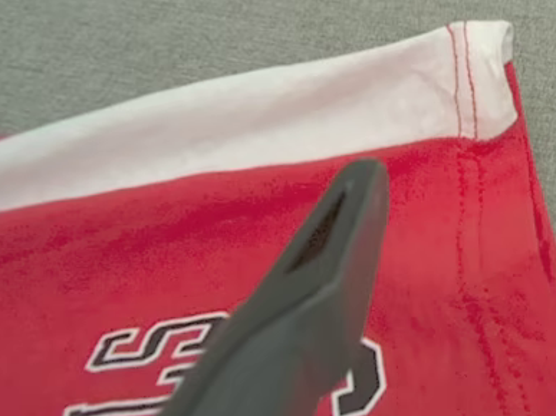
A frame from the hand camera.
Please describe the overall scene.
A red piece of fabric with a white band and dark, white-outlined lettering lies on a grey, textured surface. A dark gripper finger extends over the fabric from the bottom of the view. Lines of stitching run along the right-hand side of the cloth.
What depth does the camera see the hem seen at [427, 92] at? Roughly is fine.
20 cm
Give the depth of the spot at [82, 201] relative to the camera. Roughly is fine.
20 cm
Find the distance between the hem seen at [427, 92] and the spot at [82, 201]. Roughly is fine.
9 cm
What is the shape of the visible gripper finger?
Long and tapered, with a rounded tip
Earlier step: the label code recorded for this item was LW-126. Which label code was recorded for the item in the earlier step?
The recorded label code was LW-126.
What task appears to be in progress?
Handling or folding a garment
